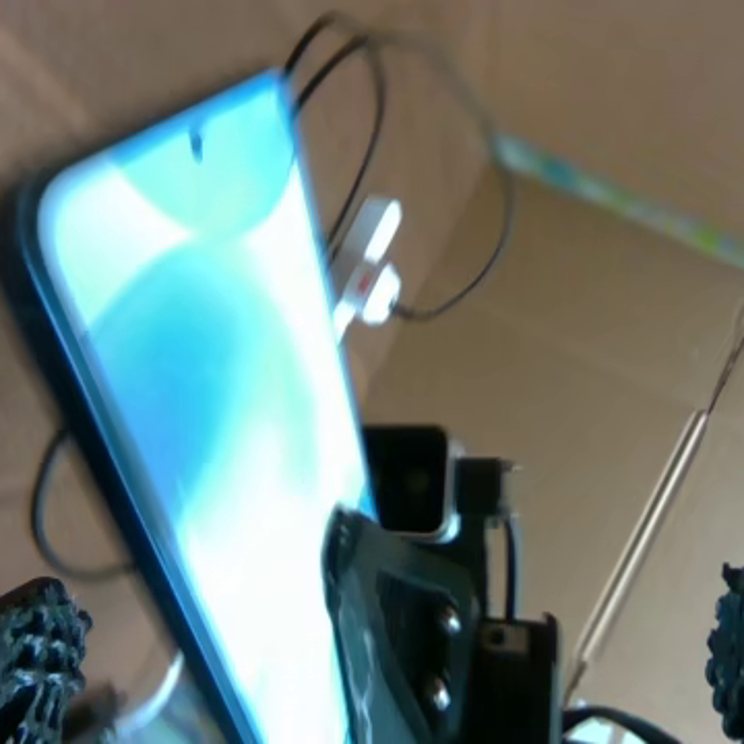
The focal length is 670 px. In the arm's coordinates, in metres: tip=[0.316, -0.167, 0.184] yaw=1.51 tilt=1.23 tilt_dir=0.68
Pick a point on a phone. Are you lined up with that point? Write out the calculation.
Phone: pixel (160, 244)
Where the gripper would land, going straight down: (200, 499)
Gap right in the picture: about 0.025 m, after correcting for the viewing angle (in raw pixels, the point is left of the landing spot)
Gap up in the picture: about 0.024 m
Picture right, in the arm's axes = (cos(yaw), sin(yaw)) = (cos(1.51), sin(1.51)) = (0.061, 0.998)
Picture up, in the arm's axes = (-sin(yaw), cos(yaw)) = (-0.998, 0.061)
Move = gap right * picture right + gap up * picture up = 0.025 * (0.061, 0.998) + 0.024 * (-0.998, 0.061) = (-0.022, 0.026) m
Goal = tip + move = (0.316, -0.167) + (-0.022, 0.026) = (0.294, -0.141) m
Distance to move = sqrt((-0.022)^2 + 0.026^2) = 0.034 m
Lined up (within 0.02 m)? 0.034 >= 0.02, so no
